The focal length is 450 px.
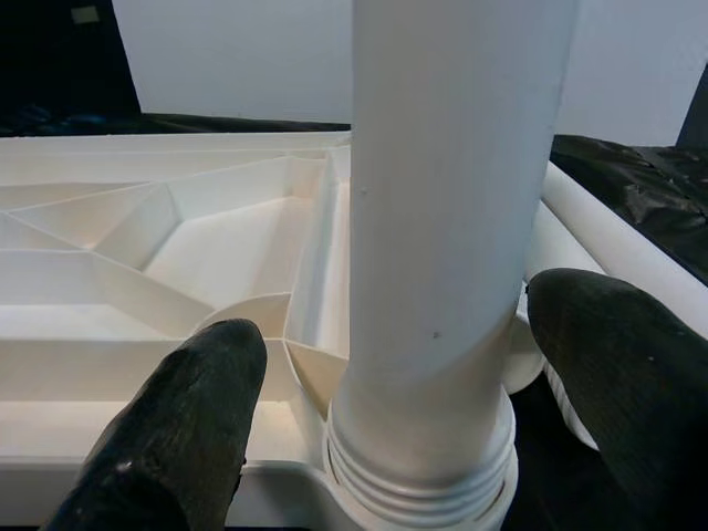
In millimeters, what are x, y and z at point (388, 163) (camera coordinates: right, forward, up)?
(5, 71, 15)

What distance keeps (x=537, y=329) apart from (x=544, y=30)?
2.20 inches

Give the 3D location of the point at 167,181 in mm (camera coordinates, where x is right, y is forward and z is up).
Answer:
(-141, 339, 59)

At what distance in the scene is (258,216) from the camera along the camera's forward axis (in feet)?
1.145

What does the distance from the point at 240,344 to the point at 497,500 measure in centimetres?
6.8

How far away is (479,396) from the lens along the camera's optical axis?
9.1cm

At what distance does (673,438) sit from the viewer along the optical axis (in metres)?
0.061

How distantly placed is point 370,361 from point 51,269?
0.731 ft

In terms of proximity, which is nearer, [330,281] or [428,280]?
[428,280]

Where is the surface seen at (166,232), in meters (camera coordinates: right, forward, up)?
(-0.129, 0.308, 0.019)

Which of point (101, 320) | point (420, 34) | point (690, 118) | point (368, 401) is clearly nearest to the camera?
point (420, 34)

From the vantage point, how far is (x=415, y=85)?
6.4 cm

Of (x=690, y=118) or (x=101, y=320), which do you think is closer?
(x=101, y=320)

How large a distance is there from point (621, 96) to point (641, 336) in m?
0.565

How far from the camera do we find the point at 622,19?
49.4 centimetres

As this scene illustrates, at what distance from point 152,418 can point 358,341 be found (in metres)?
0.042

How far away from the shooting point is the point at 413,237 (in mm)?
74

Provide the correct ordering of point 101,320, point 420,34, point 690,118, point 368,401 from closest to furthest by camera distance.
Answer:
point 420,34 < point 368,401 < point 101,320 < point 690,118

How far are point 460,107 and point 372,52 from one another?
0.050 ft

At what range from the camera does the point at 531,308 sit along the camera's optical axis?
0.094 meters

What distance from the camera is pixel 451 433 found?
0.092 metres

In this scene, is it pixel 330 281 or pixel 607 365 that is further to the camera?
pixel 330 281

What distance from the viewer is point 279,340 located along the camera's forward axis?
157 millimetres
